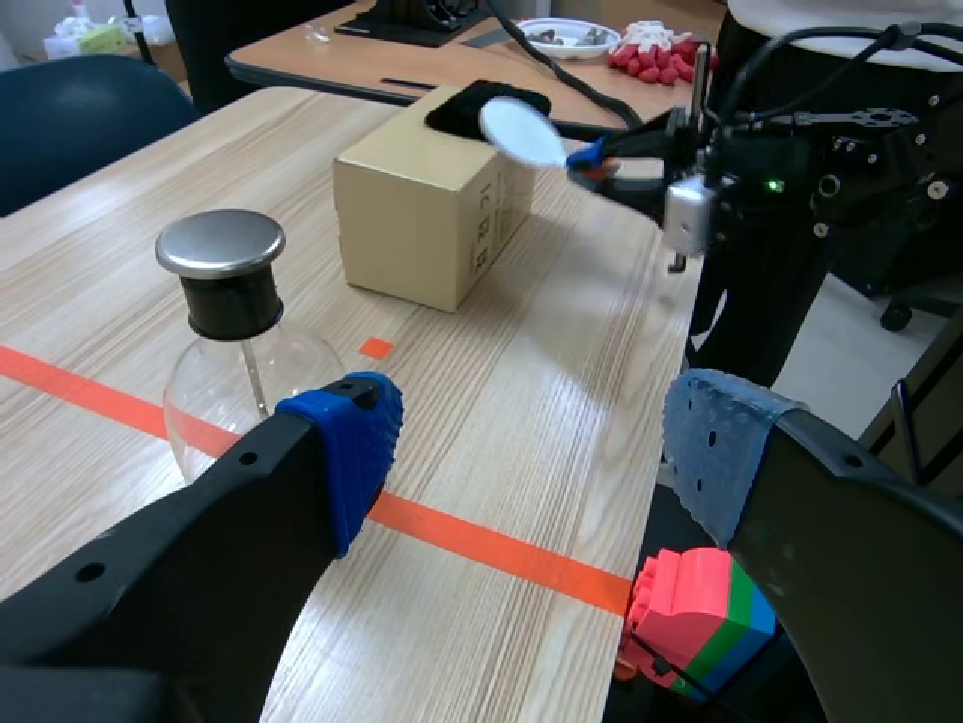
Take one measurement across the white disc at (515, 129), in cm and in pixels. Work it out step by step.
True span ≈ 7.2 cm
Edge pixels: (482, 107), (564, 162)
Span in pixels = √((564 - 482)² + (162 - 107)²) = 99 px
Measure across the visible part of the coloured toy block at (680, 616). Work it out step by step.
True span ≈ 6.3 cm
Edge pixels: (629, 602), (768, 642)
Span in pixels = √((768 - 629)² + (642 - 602)²) = 145 px
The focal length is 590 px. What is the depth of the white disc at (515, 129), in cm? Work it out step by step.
Depth = focal length · true span / span in pixels = 590 · 7.2 / 99 = 42.9 cm
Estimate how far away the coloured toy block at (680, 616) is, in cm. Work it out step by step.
Depth = focal length · true span / span in pixels = 590 · 6.3 / 145 = 25.6 cm
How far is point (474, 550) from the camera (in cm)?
31.3
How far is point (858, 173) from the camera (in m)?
0.382
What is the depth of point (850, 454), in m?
0.089
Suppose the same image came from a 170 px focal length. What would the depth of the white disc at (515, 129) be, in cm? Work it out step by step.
Depth = focal length · true span / span in pixels = 170 · 7.2 / 99 = 12.4 cm
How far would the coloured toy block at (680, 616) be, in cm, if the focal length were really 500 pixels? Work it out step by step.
Depth = focal length · true span / span in pixels = 500 · 6.3 / 145 = 21.7 cm
